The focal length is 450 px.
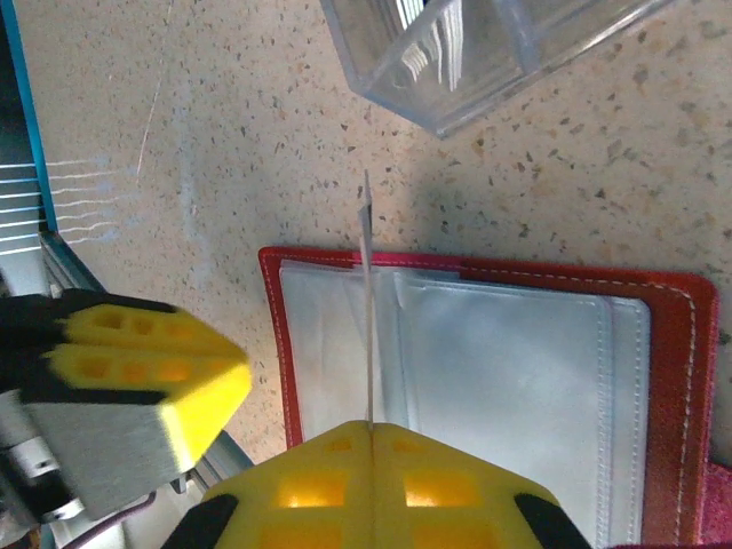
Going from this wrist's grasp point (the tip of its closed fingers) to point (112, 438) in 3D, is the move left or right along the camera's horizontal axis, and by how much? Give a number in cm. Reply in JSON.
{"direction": "left", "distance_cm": 7.9}

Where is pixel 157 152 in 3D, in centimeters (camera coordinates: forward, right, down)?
(25.9, -12.2, -7.4)

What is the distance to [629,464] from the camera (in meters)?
0.10

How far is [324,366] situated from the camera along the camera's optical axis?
18.4cm

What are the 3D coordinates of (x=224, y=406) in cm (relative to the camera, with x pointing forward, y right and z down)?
(16.0, -5.1, 4.6)

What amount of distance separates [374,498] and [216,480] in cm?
30.8

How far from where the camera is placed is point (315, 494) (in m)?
0.07

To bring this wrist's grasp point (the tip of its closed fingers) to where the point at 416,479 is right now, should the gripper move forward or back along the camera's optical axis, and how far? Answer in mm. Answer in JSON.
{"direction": "back", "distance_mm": 22}

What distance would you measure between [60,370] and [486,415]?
0.13 meters

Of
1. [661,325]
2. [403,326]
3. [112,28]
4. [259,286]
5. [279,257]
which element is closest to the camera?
[661,325]

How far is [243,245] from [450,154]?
0.408 feet

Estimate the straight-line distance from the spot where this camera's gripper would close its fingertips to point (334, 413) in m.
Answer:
0.09

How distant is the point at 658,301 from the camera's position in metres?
0.09

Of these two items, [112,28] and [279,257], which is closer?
[279,257]

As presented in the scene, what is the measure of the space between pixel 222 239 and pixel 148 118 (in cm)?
9.4

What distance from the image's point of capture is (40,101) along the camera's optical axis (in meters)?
0.42

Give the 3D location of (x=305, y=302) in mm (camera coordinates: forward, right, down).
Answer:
(179, -25, 9)

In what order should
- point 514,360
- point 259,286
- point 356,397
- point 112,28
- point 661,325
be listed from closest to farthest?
point 661,325 → point 514,360 → point 356,397 → point 259,286 → point 112,28

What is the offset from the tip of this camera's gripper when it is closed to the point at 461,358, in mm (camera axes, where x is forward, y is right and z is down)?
(37, 26, -12)

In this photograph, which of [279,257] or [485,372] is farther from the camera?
[279,257]

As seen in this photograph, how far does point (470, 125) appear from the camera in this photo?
0.383ft

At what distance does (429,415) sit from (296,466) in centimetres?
8.2

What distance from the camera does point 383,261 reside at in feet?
0.48

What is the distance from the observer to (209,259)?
245 mm

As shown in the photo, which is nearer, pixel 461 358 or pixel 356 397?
pixel 461 358

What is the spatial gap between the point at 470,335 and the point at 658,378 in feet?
0.15

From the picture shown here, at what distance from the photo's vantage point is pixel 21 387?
125mm
